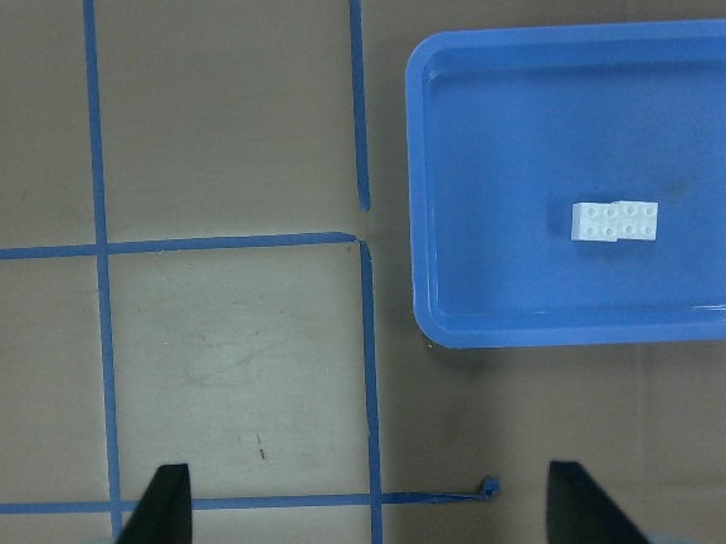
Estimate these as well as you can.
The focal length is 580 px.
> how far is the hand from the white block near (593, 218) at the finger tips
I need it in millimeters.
410 mm
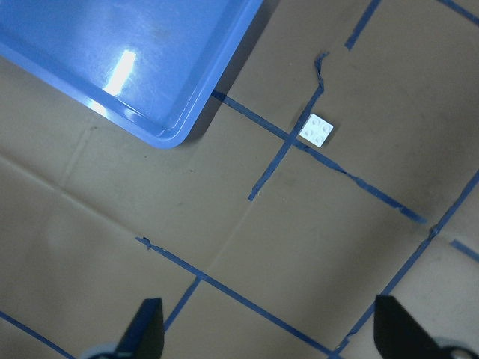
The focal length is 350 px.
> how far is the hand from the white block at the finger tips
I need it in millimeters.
325 mm
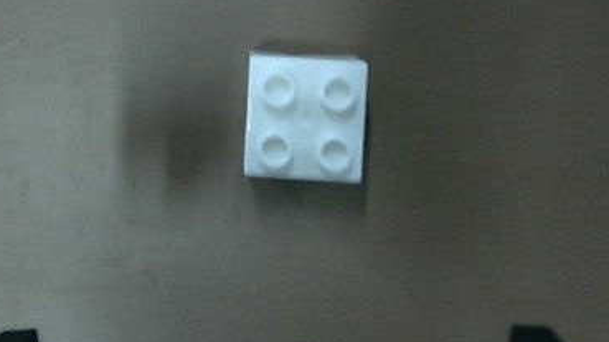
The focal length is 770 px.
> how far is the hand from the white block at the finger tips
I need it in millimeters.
63 mm
